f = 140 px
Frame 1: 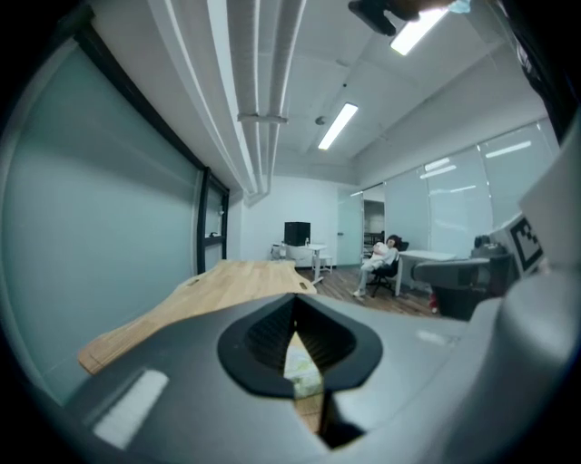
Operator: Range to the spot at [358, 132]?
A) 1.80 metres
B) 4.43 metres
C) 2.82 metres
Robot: C
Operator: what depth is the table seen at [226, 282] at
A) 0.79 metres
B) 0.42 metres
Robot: A
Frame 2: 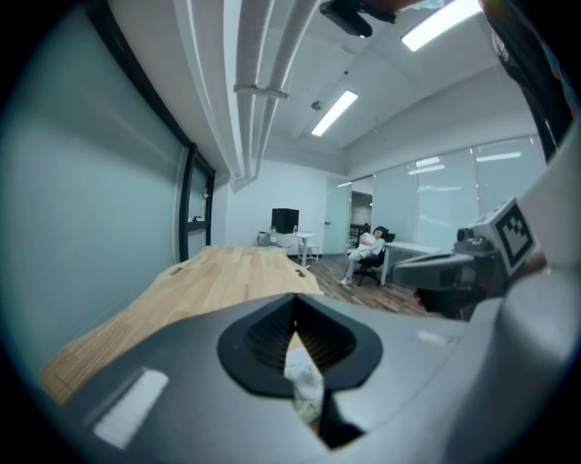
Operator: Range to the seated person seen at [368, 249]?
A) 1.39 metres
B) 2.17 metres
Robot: B
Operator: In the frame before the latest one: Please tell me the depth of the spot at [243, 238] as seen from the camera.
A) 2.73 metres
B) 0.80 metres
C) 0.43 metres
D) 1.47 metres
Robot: A
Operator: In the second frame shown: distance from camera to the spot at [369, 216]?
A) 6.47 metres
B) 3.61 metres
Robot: B
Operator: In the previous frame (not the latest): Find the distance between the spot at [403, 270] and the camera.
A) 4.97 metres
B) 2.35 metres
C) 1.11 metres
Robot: B
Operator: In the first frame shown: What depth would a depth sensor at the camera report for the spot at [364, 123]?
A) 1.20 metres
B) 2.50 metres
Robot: B
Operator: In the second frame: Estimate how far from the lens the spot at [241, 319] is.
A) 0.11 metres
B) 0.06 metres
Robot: B
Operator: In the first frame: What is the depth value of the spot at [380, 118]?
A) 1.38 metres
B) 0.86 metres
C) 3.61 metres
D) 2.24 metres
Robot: D
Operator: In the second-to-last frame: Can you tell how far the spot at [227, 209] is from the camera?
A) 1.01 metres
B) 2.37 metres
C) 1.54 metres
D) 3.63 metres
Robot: B
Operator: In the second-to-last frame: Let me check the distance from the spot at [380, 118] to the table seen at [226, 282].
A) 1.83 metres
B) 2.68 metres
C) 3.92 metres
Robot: C
